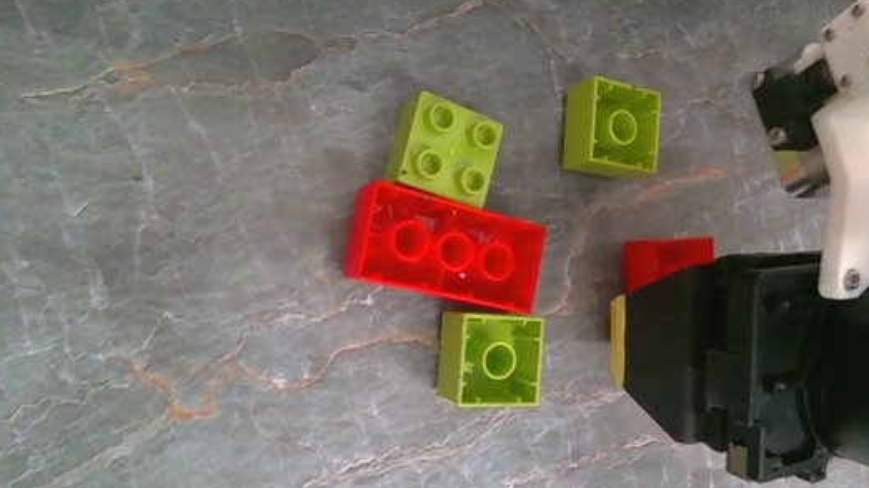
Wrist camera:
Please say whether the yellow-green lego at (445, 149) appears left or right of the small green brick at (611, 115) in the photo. left
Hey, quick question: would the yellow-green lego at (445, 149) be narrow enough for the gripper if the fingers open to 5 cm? yes
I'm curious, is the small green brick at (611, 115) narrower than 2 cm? no
